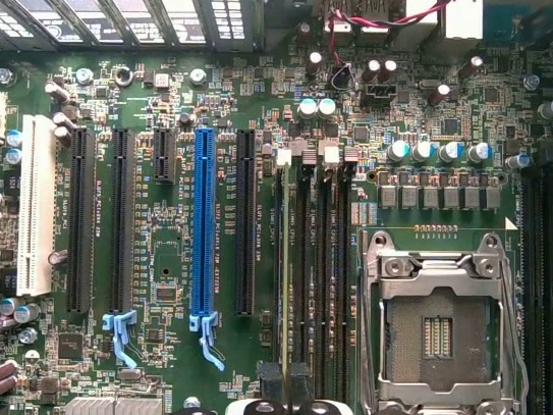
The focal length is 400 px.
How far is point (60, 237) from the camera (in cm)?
20.2
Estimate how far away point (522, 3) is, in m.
0.19
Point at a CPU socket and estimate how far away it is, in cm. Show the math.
Position in the image: (438, 327)
Edges: (361, 336), (509, 336)
Apparent span = 509 − 361 = 148 px
Actual span ≈ 7.4 cm
Depth = focal length × actual span ÷ apparent span = 400 × 7.4 ÷ 148 = 20.0 cm
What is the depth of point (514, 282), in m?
0.20
